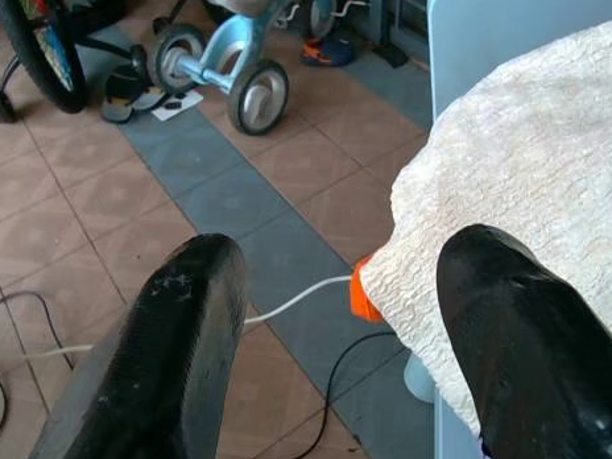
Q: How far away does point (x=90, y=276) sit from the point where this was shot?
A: 1034 millimeters
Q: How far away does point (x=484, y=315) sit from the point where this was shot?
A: 81 millimeters
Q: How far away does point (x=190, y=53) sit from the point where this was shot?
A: 1293 millimeters
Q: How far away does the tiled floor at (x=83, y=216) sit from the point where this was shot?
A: 1123 millimeters
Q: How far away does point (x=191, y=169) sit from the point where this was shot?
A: 1177 millimeters
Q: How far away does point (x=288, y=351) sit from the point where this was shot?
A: 910 millimeters
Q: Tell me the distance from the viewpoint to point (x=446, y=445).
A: 509 millimeters
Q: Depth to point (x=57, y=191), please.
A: 1173 millimeters
